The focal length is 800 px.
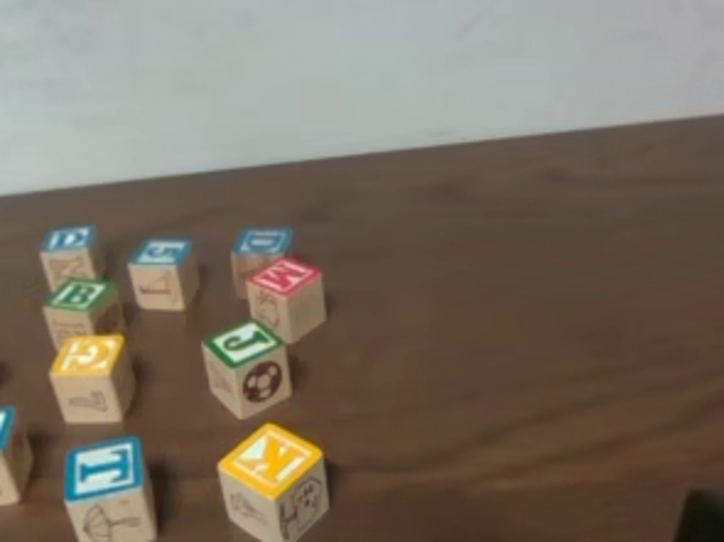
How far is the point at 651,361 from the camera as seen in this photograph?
0.39 m

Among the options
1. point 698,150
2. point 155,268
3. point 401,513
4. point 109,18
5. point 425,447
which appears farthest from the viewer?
point 698,150

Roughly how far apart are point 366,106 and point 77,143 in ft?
0.73

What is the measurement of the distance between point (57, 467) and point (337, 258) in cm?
21.3

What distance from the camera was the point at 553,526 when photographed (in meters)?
0.31

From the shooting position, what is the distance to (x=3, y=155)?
0.59 m

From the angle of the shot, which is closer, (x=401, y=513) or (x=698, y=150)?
(x=401, y=513)

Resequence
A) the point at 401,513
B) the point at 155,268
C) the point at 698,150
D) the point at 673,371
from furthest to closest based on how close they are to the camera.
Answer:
the point at 698,150
the point at 155,268
the point at 673,371
the point at 401,513

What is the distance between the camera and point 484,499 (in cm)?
32.2

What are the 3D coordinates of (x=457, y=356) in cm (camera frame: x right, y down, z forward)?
(4.5, 4.2, 40.1)

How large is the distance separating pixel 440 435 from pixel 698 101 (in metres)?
0.41

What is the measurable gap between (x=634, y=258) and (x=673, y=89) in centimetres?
21.8

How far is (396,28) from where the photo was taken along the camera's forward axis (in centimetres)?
57.9

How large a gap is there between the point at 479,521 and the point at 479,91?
0.38 metres

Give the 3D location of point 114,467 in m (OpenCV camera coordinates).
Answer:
(-0.097, 0.077, 0.300)

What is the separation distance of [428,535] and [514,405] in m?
0.09

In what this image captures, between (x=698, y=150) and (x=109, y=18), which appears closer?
(x=109, y=18)

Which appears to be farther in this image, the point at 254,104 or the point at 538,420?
the point at 254,104

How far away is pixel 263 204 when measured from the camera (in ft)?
1.84

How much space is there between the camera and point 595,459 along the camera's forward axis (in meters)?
0.34

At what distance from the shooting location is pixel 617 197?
53.6 centimetres

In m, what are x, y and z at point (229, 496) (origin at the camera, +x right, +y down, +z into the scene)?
(-0.052, 0.088, 0.305)

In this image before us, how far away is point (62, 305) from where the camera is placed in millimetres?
401
